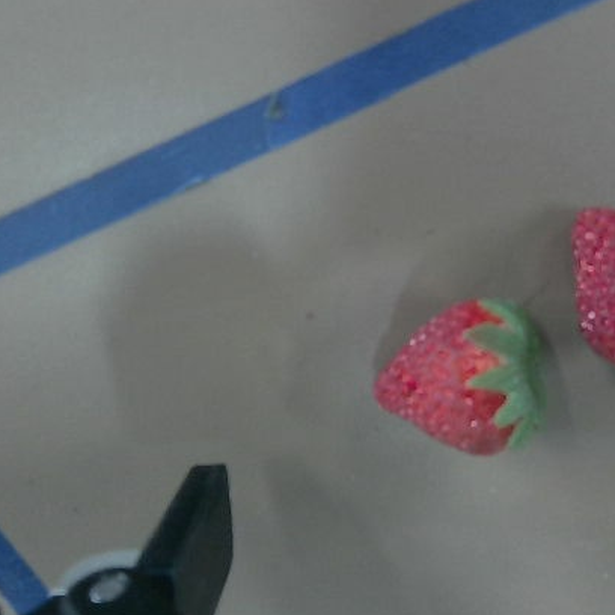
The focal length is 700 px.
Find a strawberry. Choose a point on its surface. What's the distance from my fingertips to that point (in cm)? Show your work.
Where the fingertips would meet: at (441, 477), depth ≈ 15.9 cm
Strawberry: at (463, 380), depth ≈ 13.5 cm
Ahead = object depth − fingertip depth = 13.5 − 15.9 = -2.4 cm
Right of the fingertips ≈ 0.3 cm
Down from the fingertips ≈ -2.4 cm
Total distance = √(ahead² + right² + down²) = √((-2.4)² + 0.3² + (-2.4)²) = 3.4 cm
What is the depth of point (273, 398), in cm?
15.8
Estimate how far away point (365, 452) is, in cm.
16.7
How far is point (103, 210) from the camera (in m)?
0.14
